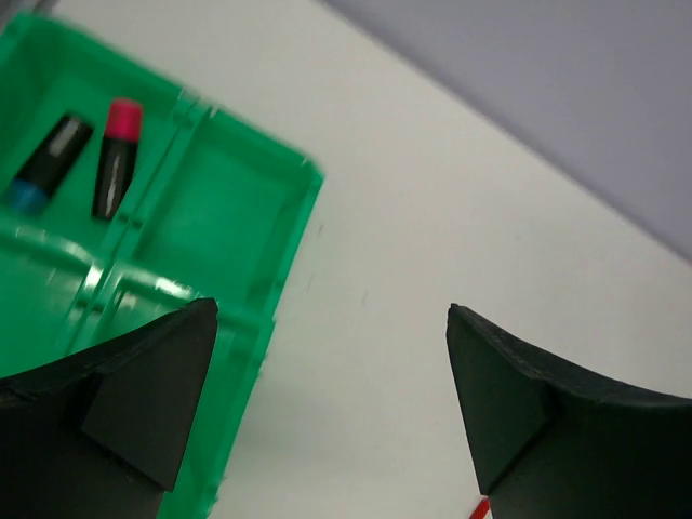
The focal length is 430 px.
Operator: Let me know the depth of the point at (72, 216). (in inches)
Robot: Around 13.4 in.
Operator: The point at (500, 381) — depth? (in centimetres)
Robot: Roughly 9.7 cm.
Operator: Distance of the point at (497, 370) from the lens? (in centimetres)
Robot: I'd estimate 9.8 cm.
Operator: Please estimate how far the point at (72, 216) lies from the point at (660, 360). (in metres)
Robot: They're about 0.847 m apart.
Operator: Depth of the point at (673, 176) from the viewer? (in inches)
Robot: I'd estimate 24.1 in.
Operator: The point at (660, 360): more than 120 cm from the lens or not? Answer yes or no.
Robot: no
